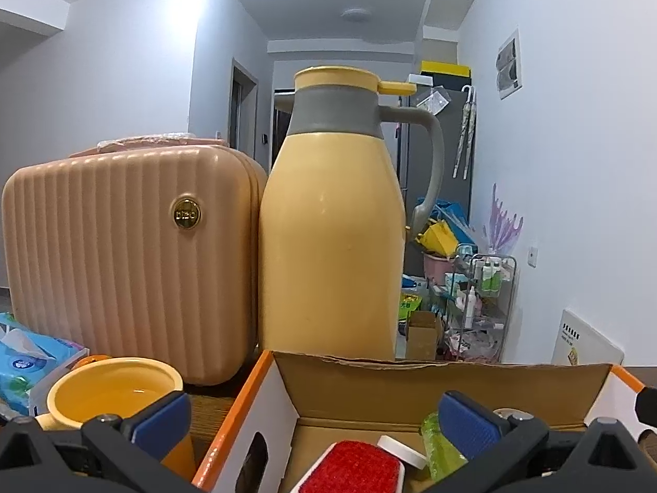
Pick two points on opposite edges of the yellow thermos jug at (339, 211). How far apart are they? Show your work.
Real size ≈ 15.1 cm
Opposite edges: (261, 201), (425, 223)
Apparent size = sqrt((425 - 261)^2 + (223 - 201)^2) = 165 px
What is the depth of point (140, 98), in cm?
229.7
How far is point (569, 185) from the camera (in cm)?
123.2
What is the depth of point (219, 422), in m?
0.326
